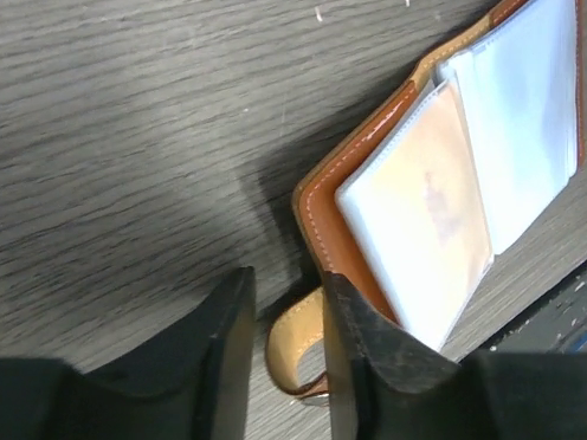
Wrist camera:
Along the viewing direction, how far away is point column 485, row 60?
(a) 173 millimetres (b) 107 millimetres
(a)

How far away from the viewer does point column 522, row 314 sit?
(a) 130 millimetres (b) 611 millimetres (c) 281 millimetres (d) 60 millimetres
(c)

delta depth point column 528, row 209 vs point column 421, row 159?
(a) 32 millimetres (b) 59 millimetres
(b)

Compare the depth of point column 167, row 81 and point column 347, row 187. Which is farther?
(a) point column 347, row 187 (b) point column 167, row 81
(a)

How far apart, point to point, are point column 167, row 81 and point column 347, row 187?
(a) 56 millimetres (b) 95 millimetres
(a)

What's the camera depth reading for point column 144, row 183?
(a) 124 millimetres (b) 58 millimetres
(a)

